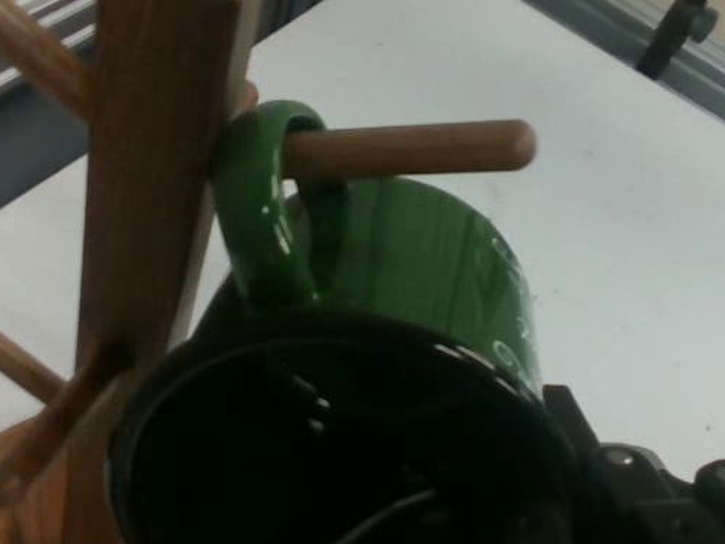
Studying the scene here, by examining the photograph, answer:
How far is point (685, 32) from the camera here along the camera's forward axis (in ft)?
2.61

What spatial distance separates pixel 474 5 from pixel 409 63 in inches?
4.88

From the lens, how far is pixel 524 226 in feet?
2.00

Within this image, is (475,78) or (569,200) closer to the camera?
(569,200)

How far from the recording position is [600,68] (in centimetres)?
76.3

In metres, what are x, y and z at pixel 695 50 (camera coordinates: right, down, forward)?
(0.356, -0.237, 0.928)

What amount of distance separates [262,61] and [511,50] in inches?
8.91

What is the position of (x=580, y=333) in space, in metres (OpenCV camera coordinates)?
(0.141, 0.040, 0.559)

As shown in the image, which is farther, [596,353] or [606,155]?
[606,155]

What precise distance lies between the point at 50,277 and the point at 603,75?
0.50 meters

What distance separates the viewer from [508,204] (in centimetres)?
61.9

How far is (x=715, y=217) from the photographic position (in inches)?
26.46

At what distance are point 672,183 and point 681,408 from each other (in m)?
0.22

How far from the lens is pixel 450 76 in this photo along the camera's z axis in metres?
0.70

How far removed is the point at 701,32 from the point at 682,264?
281 mm

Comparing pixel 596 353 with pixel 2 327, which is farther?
pixel 596 353

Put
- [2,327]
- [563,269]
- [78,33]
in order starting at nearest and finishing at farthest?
[2,327] → [563,269] → [78,33]

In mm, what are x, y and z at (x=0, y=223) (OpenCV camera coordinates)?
(-203, -28, 498)

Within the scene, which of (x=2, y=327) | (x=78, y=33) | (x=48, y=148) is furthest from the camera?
(x=48, y=148)

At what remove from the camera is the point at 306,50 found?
0.67m

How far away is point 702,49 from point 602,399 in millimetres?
564

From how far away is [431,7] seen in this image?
0.75 m

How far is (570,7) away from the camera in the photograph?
941 mm
